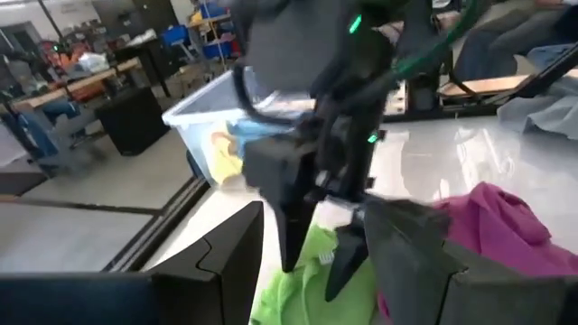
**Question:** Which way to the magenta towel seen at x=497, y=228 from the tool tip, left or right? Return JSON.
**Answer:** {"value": "right"}

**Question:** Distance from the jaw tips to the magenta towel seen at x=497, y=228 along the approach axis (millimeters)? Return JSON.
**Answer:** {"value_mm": 100}

